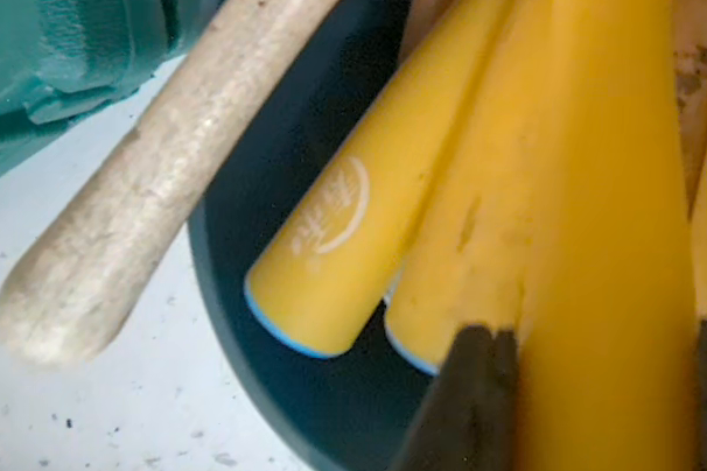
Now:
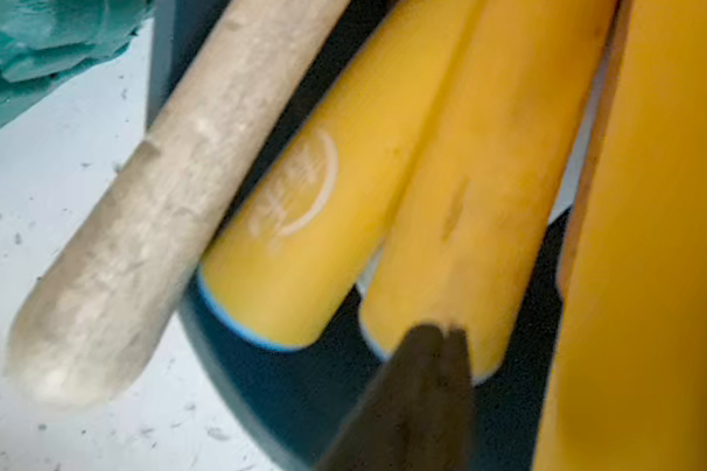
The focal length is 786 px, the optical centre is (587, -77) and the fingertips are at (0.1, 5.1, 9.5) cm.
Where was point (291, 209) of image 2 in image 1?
[328, 229]
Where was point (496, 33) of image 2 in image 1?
[505, 69]
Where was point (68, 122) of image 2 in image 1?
[75, 161]
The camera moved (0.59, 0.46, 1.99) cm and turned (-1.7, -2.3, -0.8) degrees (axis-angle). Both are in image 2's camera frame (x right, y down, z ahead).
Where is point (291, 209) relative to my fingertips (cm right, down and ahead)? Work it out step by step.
Same point in image 1: (328, 229)
Lens distortion: small
With the camera's turn undone = (328, 229) rotated by (1.7, 2.3, 0.8) degrees = (361, 196)
Disparity in x = 361 − 291 = 70 px
Pixels from centre = 361 − 587 = -226 px
Depth = (focal length × move right − pixels from centre × move ahead) / disparity = (786 × 0.59 − (-226) × 1.99) / 70 = (463.74 − (-449.74)) / 70 = 913.48 / 70 = 13.0 cm
Right of the camera ≈ -5.0 cm
Down from the camera ≈ 4.5 cm
Offset = (right, down, depth) − fingertips = (-5.0, 4.5, 13.0) − (0.1, 5.1, 9.5) = (-5.1, -0.6, 3.5) cm
Between the fingers? no
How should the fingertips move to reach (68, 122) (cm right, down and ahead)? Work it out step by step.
Same point in image 1: (75, 161)
Lens distortion: small
With the camera's turn undone = (75, 161) rotated by (1.7, 2.3, 0.8) degrees = (120, 124)
Disparity in x = 120 − 68 = 52 px
Pixels from centre = 120 − 587 = -467 px
Depth = (focal length × move right − pixels from centre × move ahead) / disparity = (786 × 0.59 − (-467) × 1.99) / 52 = (463.74 − (-929.33)) / 52 = 1393.07 / 52 = 26.8 cm
Right of the camera ≈ -17.8 cm
Down from the camera ≈ 6.4 cm
Offset = (right, down, depth) − fingertips = (-17.8, 6.4, 26.8) − (0.1, 5.1, 9.5) = (-17.9, 1.3, 17.3) cm
Between the fingers? no
